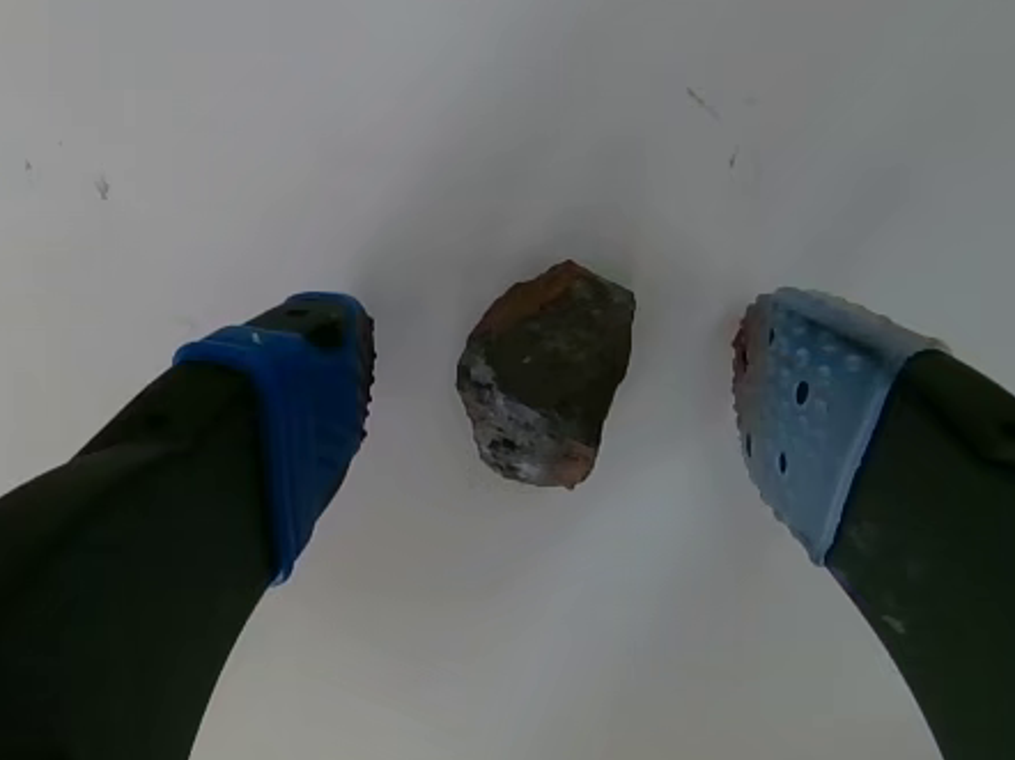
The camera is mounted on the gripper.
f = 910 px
How long is the dark stone in actual size, in inches?
Answer: 1.1
I'm curious how wide the dark stone is. Report lengths in inches.
Answer: 0.7
What's the distance from my viewpoint to the white paper sheet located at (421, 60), in inches?
Answer: 4.4
Compute the depth of the dark stone in camera coordinates. Report lengths in inches.
Answer: 4.2
